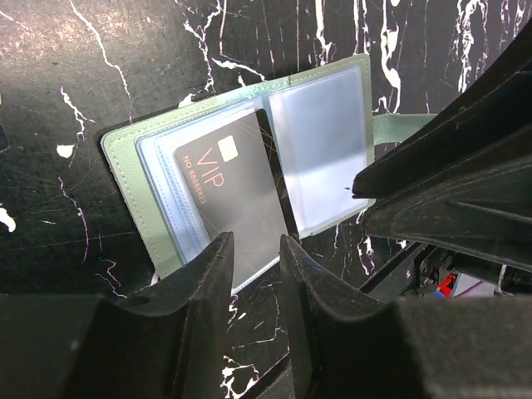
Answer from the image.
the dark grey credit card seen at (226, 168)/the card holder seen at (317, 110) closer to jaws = dark grey credit card
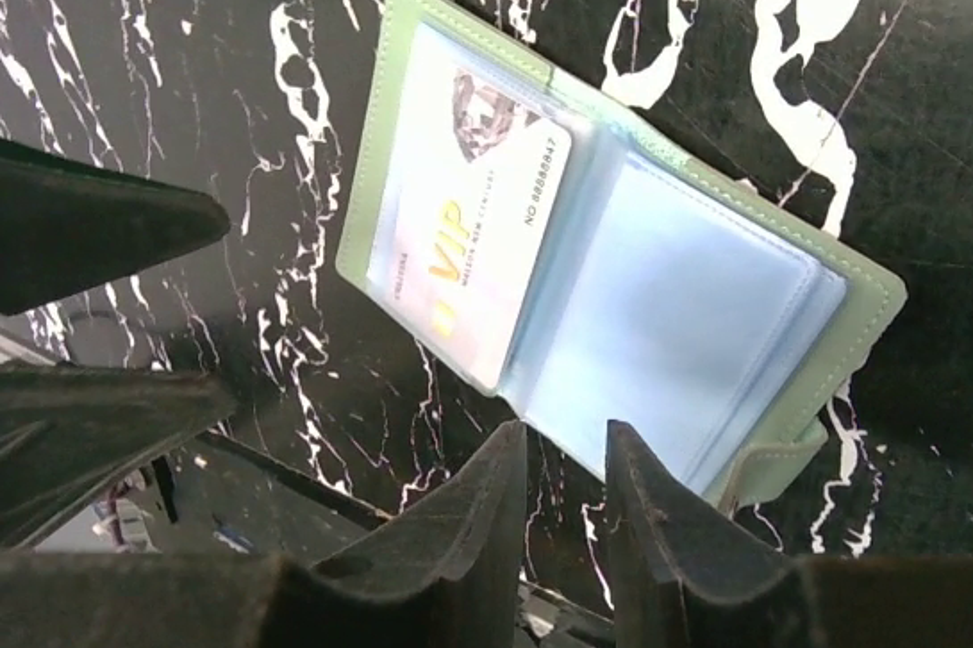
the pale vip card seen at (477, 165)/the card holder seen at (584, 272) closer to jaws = card holder
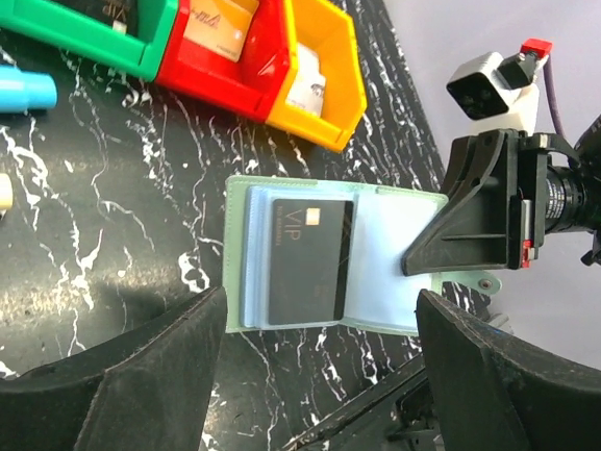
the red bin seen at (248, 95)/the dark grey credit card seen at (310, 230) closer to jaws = dark grey credit card
